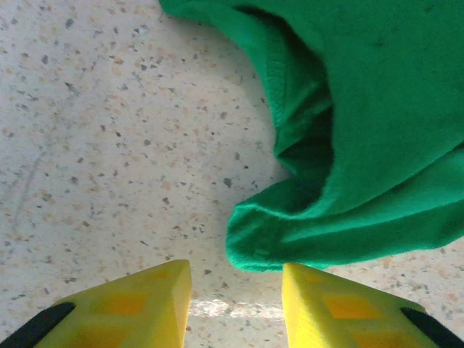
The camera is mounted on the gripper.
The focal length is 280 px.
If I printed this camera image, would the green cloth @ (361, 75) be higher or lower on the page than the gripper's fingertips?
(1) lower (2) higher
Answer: 2
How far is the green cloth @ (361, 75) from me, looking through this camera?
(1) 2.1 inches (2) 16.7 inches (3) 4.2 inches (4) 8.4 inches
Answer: 3
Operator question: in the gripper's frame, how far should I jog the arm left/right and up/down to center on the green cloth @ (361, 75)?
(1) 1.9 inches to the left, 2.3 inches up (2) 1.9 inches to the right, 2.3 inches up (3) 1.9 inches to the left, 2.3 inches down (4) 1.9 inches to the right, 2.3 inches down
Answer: 2
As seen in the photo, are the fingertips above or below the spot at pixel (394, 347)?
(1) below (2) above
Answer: 2
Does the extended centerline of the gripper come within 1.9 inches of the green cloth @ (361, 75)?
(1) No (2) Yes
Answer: 1
